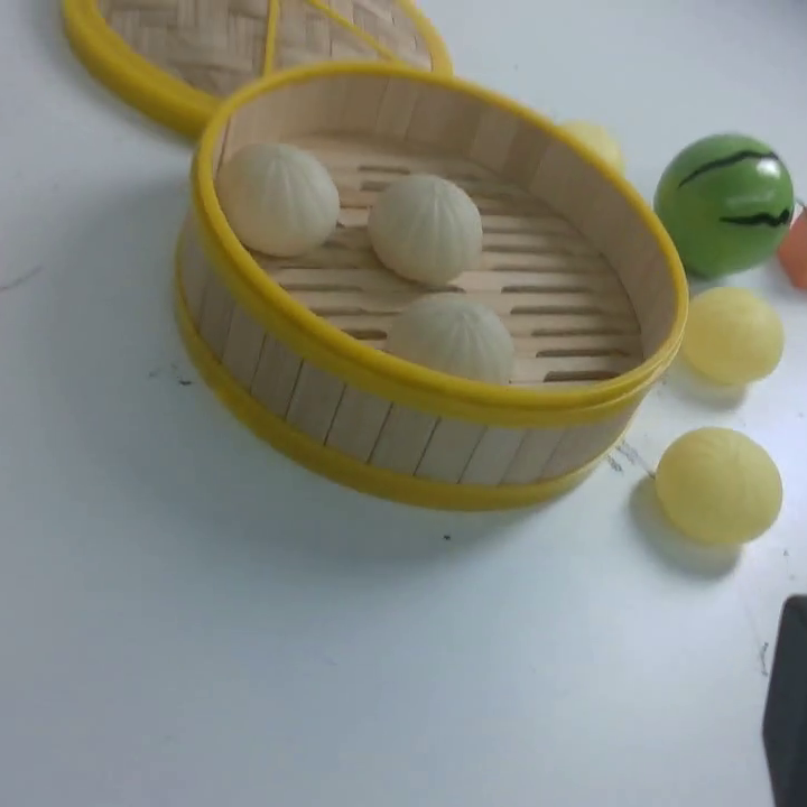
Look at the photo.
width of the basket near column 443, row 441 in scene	19.7cm
